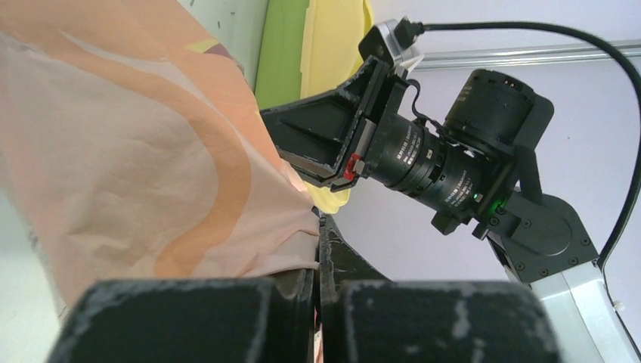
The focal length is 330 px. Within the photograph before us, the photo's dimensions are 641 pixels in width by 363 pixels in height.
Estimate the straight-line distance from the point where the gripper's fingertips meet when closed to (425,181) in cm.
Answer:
13.7

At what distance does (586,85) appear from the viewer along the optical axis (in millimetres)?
680

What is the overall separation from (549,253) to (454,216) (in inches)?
2.82

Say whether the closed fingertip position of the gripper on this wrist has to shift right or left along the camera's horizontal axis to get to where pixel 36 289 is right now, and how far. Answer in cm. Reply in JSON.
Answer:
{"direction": "left", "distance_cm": 14.9}

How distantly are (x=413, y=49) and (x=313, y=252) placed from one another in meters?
0.24

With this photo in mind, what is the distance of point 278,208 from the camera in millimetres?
116

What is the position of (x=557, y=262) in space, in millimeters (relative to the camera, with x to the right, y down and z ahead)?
(180, 61, 246)

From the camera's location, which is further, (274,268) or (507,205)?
(507,205)

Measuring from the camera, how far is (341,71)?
0.40 meters

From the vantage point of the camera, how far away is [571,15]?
609mm

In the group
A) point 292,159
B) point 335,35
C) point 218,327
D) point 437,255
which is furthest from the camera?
point 437,255

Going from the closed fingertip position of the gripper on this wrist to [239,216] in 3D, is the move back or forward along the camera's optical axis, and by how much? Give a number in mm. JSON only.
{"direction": "back", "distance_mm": 37}

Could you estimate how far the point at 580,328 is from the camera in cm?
24.8

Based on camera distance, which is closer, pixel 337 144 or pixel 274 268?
pixel 274 268

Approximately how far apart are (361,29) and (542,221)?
1.026 feet

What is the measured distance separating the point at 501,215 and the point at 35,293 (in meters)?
0.30

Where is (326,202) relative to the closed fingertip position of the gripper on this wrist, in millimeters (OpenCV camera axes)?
(9, 11, 336)

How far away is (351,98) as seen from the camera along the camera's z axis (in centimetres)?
24.4

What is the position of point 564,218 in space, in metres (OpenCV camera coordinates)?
(0.185, 0.027, 0.245)

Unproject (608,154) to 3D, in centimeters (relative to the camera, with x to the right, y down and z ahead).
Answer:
(57.7, -5.7, 64.7)

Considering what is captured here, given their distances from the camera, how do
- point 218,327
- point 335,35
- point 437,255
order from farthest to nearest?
point 437,255 → point 335,35 → point 218,327

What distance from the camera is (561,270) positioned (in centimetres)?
24.6

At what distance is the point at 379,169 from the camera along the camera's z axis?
0.833 ft

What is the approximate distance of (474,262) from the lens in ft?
2.15

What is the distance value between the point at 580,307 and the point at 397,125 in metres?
0.20

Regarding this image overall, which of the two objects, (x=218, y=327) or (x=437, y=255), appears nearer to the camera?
(x=218, y=327)

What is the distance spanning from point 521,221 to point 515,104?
89 millimetres
